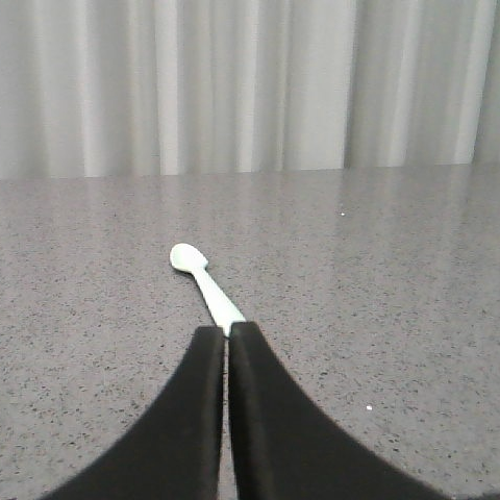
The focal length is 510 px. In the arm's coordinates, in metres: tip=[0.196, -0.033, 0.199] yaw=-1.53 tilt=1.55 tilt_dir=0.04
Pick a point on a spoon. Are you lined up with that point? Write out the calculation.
Spoon: pixel (186, 259)
Spot straight below the gripper: below the picture
Error right in the picture ≈ -0.024 m
Error up in the picture ≈ 0.315 m
Picture right, in the arm's axes = (cos(yaw), sin(yaw)) = (cos(-1.53), sin(-1.53)) = (0.041, -0.999)
Picture up, in the arm's axes = (-sin(yaw), cos(yaw)) = (0.999, 0.041)
Move = error right × picture right + error up × picture up = -0.024 × (0.041, -0.999) + 0.315 × (0.999, 0.041) = (0.314, 0.037) m
Target = tip + move = (0.196, -0.033) + (0.314, 0.037) = (0.510, 0.004) m
Length of the move = √(0.314² + 0.037²) = 0.316 m
Lined up (within 0.02 m)? 0.316 ≥ 0.02, so no
